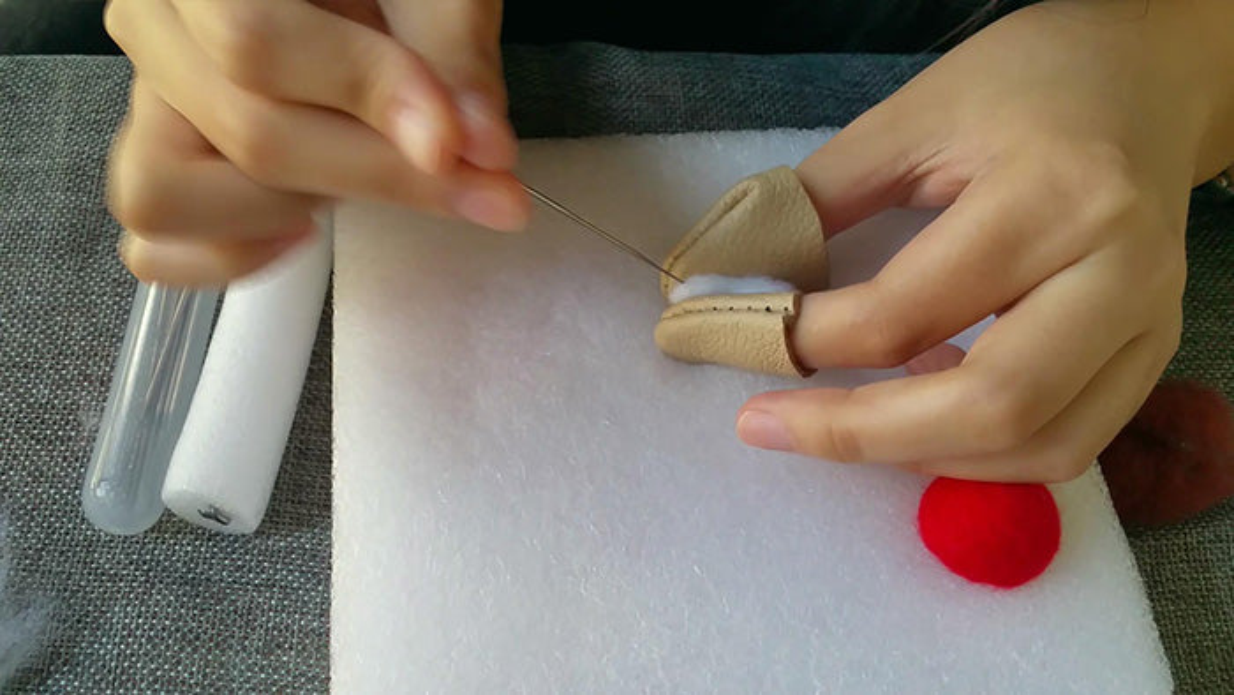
Okay, and how long is the red pom pom at x=989, y=530?
A: 31 mm
B: 15 mm
C: 64 mm
Answer:
A
What's the minimum gripper opening that fits around the clear glass tube at x=147, y=406?
A: 35 mm
B: 18 mm
Answer:
B
Ignore everything else; how wide is the white foam cylinder at x=251, y=394?
A: 23 mm
B: 38 mm
Answer:
A
If I'm looking through this camera, how far away is the red pom pom at x=989, y=530?
A: 344 mm
B: 227 mm
C: 522 mm
D: 791 mm
Answer:
A
